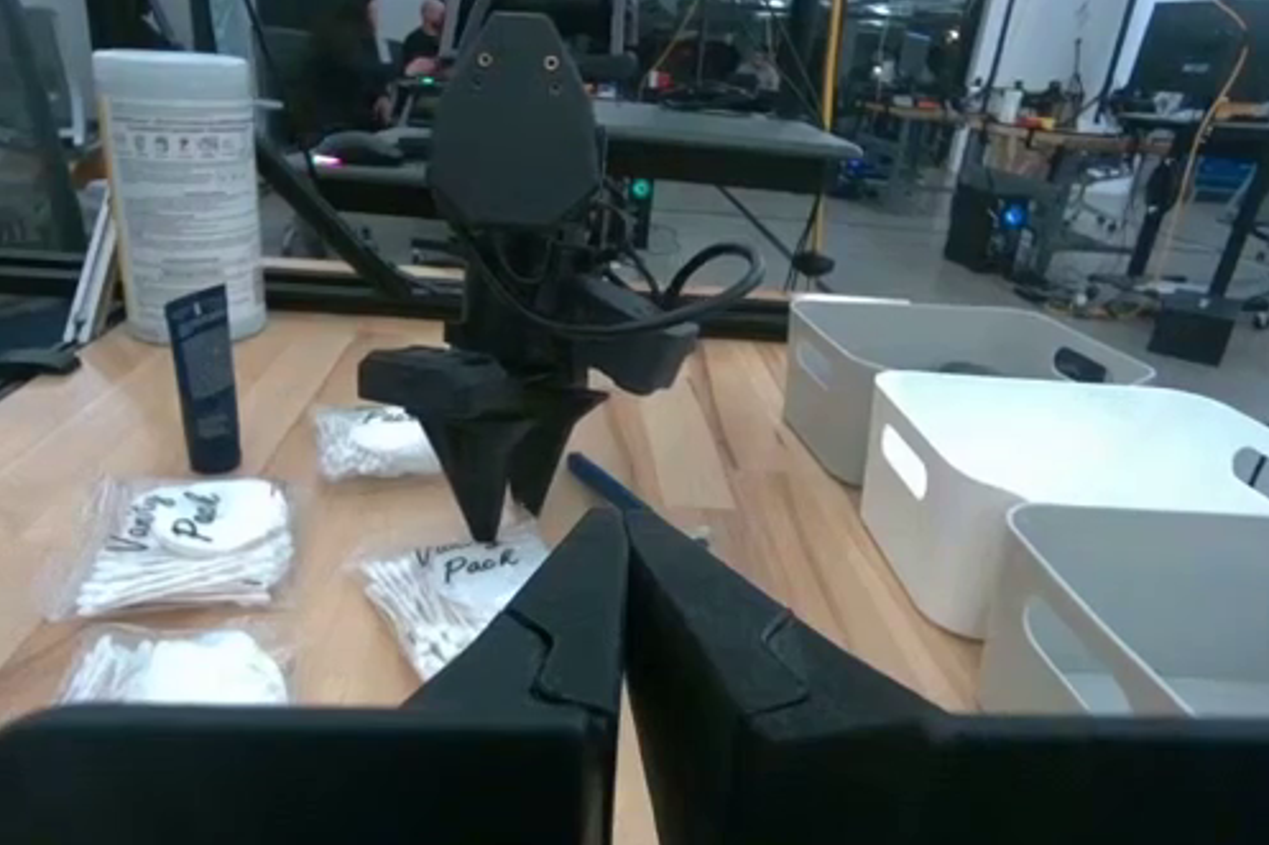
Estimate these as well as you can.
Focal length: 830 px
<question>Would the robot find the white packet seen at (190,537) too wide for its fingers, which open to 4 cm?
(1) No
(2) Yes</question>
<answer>(2)</answer>
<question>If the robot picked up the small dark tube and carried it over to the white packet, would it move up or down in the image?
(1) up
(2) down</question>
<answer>(2)</answer>
